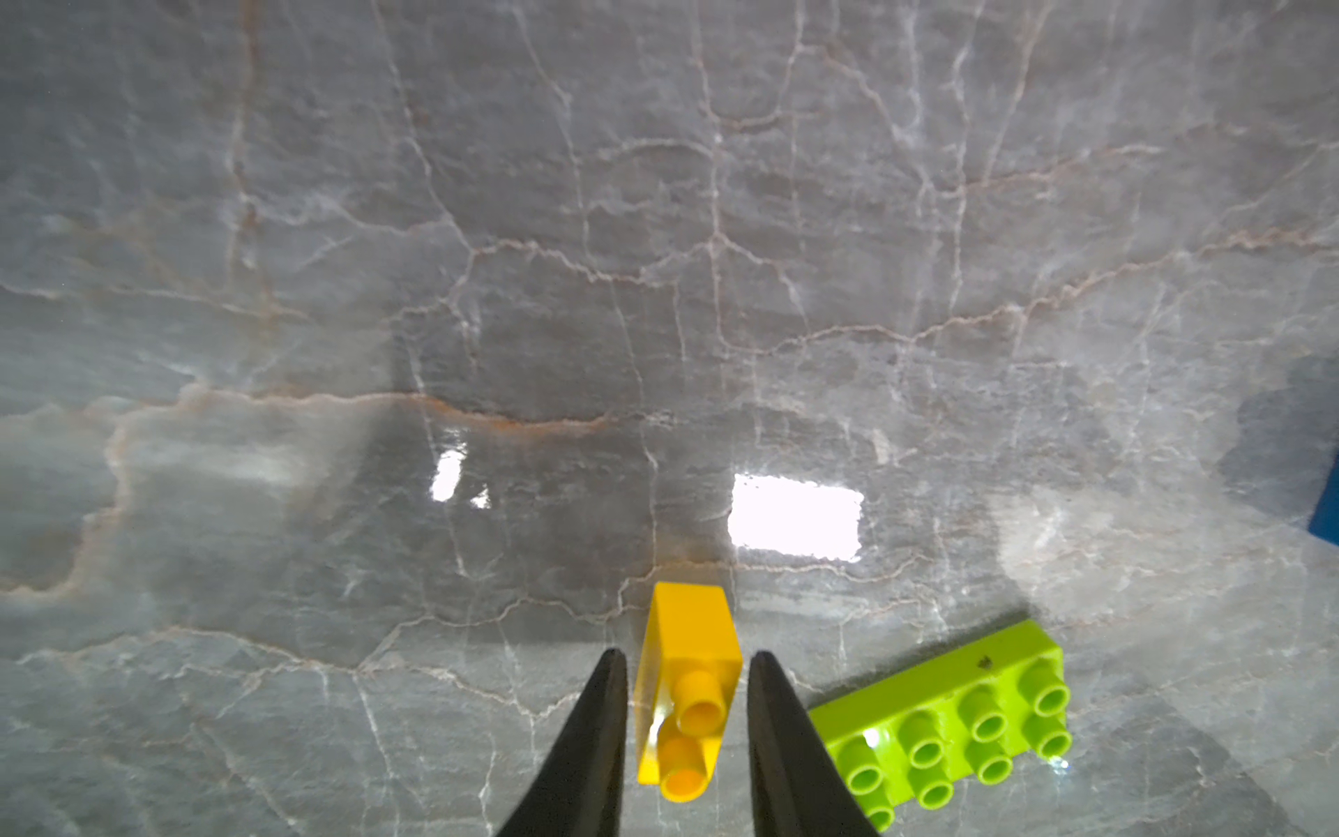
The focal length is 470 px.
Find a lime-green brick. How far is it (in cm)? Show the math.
Location: (946, 722)
Edges: (927, 662), (973, 774)
Size in the image = sqrt((973 - 927)^2 + (774 - 662)^2) = 121 px
Physical size: about 3.0 cm
Depth = focal length * physical size / size in the image = 470 * 3.0 / 121 = 11.7 cm
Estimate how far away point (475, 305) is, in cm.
7.8
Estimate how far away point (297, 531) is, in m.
0.09
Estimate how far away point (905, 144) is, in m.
0.08
